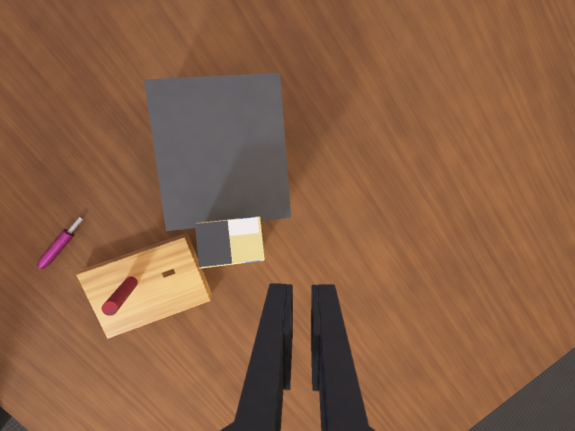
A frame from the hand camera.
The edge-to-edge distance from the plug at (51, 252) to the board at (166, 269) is 1.0in.
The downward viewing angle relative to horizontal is 77 deg.
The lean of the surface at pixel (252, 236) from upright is 74 deg.
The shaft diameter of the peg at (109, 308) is 0.5in.
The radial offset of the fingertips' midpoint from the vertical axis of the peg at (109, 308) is 5.2in.
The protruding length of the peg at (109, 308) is 2.1in.
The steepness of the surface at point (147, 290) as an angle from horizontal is 0 deg.
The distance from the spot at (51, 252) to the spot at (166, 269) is 3.9in.
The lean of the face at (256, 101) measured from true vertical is 90 deg.
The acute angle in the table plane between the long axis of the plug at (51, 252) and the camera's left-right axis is 49 deg.
